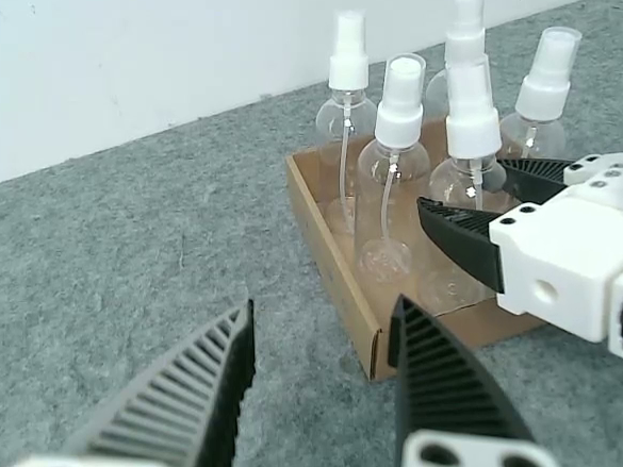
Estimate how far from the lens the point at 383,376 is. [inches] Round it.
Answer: approximately 10 inches
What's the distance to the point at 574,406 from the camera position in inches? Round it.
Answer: approximately 10 inches
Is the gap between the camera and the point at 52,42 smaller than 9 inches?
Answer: nope
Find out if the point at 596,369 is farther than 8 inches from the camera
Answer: yep
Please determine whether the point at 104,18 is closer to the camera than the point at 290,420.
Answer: nope
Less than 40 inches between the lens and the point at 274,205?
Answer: yep
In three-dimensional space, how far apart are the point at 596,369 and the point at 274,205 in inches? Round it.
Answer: approximately 10 inches
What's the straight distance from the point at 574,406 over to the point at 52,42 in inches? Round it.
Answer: approximately 20 inches
